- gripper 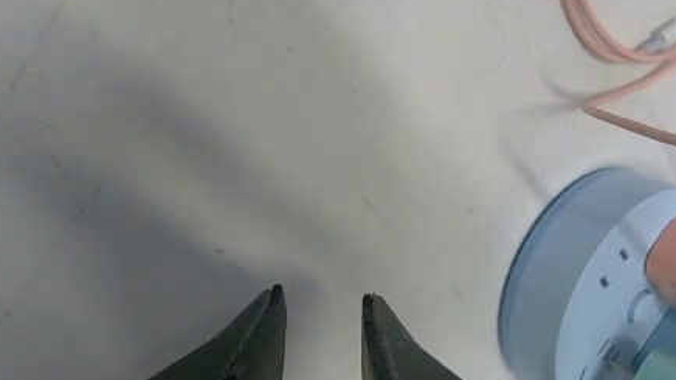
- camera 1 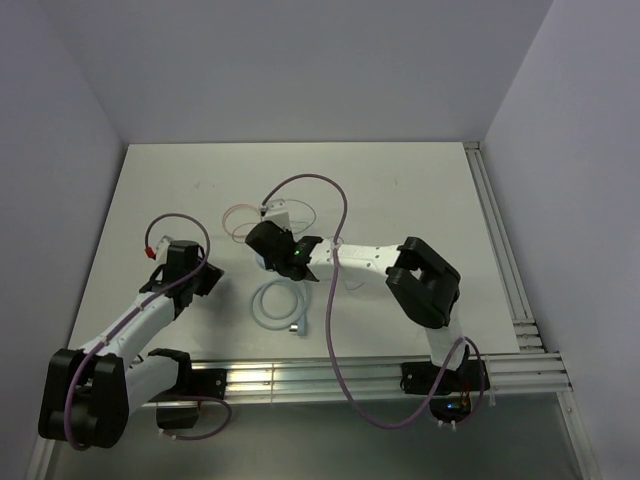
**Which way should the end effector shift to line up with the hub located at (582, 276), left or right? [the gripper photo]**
right

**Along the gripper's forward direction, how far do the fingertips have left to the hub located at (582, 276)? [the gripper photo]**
around 1.8 in

